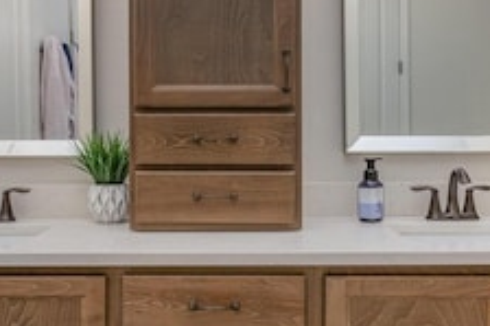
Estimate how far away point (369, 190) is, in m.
1.90
